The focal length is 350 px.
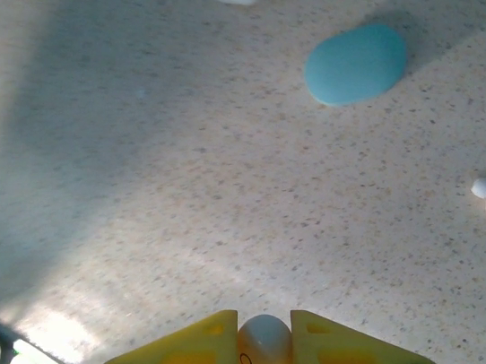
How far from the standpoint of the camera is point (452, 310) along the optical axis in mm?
217

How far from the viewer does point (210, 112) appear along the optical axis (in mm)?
272

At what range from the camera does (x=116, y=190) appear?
0.313m

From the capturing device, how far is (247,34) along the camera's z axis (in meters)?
0.255

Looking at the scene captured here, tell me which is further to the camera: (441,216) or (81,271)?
(81,271)

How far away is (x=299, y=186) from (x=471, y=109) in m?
0.117

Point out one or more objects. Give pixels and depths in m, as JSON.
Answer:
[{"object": "counter", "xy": [151, 204], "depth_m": 0.300}]

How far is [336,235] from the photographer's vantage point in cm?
24.2

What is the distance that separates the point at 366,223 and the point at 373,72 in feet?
0.319

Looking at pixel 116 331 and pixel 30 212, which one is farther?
pixel 30 212

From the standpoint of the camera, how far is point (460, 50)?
0.673 feet

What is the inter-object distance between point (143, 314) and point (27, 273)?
0.145 m

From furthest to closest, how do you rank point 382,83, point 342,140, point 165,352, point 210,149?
point 210,149
point 342,140
point 382,83
point 165,352

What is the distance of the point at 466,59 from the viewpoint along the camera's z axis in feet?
0.670

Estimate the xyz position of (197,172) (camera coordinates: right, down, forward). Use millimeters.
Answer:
(-36, -7, 280)

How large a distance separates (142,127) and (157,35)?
7.2 centimetres

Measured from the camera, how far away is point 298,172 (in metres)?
0.249

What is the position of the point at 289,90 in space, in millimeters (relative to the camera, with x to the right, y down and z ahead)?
(32, -64, 247)
